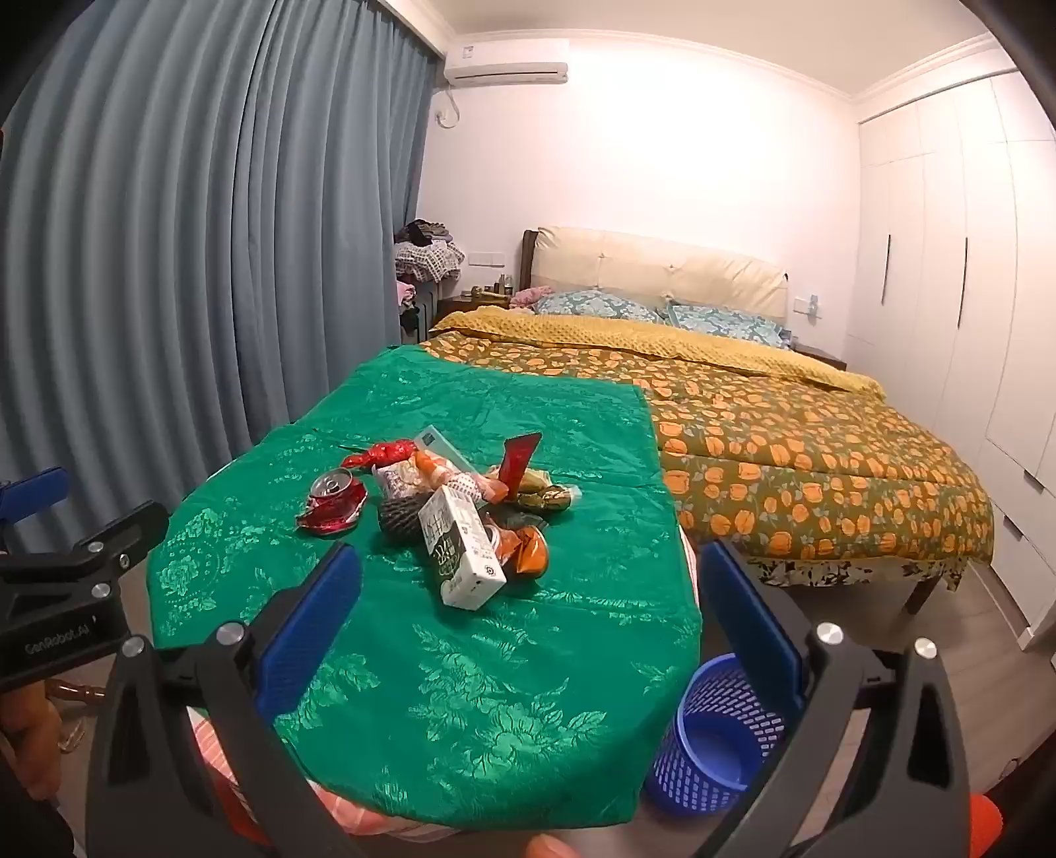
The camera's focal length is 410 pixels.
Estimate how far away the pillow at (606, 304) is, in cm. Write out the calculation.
Physical size ≈ 62.0 cm
Endpoints: (541, 299), (649, 308)
Size in pixels = √((649 - 541)² + (308 - 299)²) = 108 px
Depth = focal length · physical size / size in pixels = 410 · 62.0 / 108 = 235.4 cm
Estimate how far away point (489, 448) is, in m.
0.649
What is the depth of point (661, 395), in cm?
97.3
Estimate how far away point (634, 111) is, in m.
1.998
